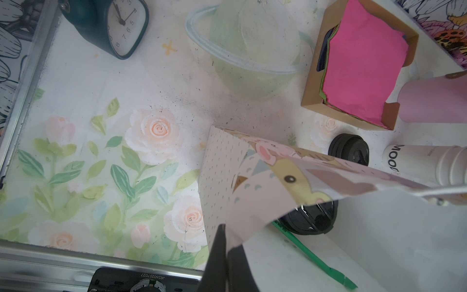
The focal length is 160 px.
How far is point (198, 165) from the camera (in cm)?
31.6
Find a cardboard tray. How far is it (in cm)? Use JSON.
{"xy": [312, 101], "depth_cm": 33.1}
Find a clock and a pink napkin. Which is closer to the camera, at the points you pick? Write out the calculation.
Clock: pixel (111, 22), depth ~ 20.5 cm
Pink napkin: pixel (368, 48), depth ~ 34.1 cm
Comparison: 20.5 < 34.1
Answer: clock
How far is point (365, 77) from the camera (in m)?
0.352
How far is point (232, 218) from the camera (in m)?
0.093
